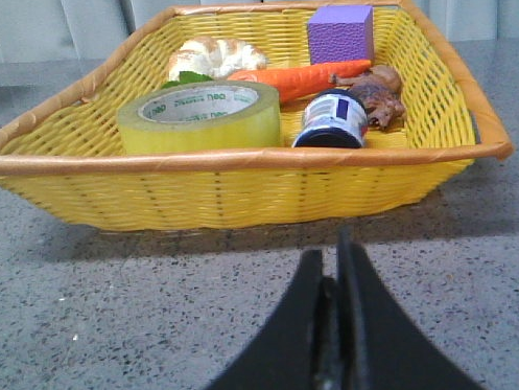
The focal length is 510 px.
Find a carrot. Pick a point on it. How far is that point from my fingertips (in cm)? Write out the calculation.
Where the fingertips would meet: at (337, 287), depth ≈ 11.7 cm
Carrot: at (298, 77), depth ≈ 47.0 cm
Forward = object depth − fingertip depth = 47.0 − 11.7 = 35.3 cm
Right of the fingertips ≈ -2.7 cm
Down from the fingertips ≈ -9.4 cm
Distance = √(forward² + right² + down²) = √(35.3² + (-2.7)² + (-9.4)²) = 36.6 cm
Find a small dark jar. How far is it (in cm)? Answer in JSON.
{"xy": [332, 120], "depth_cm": 32.3}
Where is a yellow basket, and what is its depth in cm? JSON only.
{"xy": [244, 186], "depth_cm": 27.1}
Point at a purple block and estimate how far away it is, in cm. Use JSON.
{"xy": [340, 35], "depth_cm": 51.0}
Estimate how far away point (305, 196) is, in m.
0.283
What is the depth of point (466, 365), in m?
0.210
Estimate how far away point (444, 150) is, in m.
0.259
